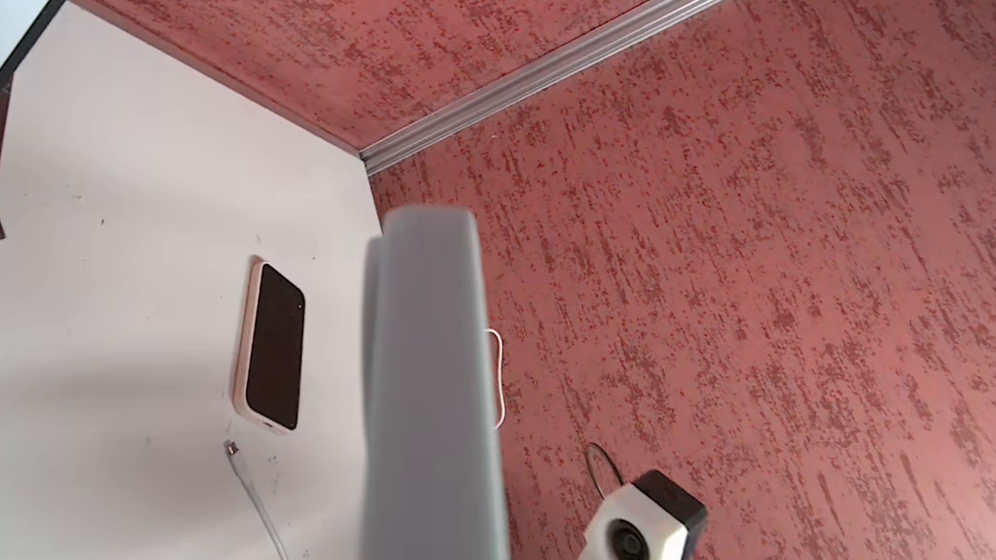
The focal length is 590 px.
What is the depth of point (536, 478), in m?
0.828
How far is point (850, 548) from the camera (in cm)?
67.7
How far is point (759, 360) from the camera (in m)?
0.743
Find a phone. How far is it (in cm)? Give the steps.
Location: (272, 326)
Opposite edges: (264, 426), (274, 269)
Size in the image = √((274 − 264)² + (426 − 269)²) = 157 px
Physical size ≈ 14.8 cm
Depth = focal length × physical size / size in the image = 590 × 14.8 / 157 = 55.6 cm
